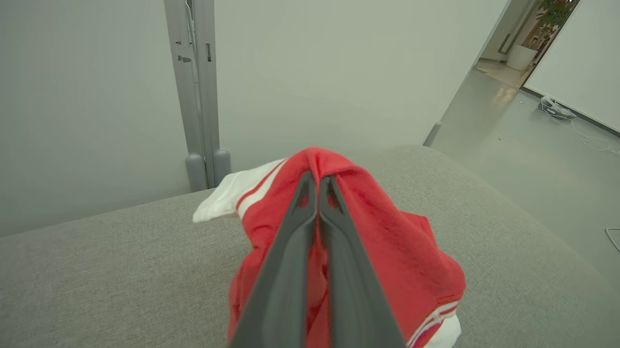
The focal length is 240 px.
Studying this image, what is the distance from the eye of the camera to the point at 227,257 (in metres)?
0.276

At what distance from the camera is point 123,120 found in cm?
46.3

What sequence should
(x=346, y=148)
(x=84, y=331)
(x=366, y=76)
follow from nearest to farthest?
(x=84, y=331) < (x=366, y=76) < (x=346, y=148)

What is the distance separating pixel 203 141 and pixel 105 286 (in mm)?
408

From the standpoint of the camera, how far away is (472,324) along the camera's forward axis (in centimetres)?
27.8

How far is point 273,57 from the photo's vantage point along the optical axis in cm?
52.7

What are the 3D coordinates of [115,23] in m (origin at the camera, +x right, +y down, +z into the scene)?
(-0.320, -0.249, 0.364)

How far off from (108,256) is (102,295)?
0.151 ft

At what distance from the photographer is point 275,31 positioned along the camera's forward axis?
0.493 m

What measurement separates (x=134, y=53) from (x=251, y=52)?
0.215 meters

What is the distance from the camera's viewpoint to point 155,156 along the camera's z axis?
21.47 inches

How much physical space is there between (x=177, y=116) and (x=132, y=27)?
0.592ft

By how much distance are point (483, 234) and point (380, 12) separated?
1.828ft

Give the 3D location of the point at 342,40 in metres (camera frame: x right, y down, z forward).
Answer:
(0.081, -0.336, 0.580)

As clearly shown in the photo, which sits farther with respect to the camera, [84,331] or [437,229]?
[437,229]

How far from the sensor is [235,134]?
0.611m

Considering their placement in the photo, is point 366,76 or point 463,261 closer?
point 463,261

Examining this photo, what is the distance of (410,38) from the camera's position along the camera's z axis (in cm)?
67.5

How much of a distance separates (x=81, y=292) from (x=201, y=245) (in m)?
0.114

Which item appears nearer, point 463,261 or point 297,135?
point 463,261

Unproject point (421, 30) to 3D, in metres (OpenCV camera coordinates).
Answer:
(0.329, -0.425, 0.674)

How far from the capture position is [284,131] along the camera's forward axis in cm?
68.1

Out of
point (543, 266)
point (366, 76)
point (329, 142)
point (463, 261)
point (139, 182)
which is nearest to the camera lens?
point (463, 261)
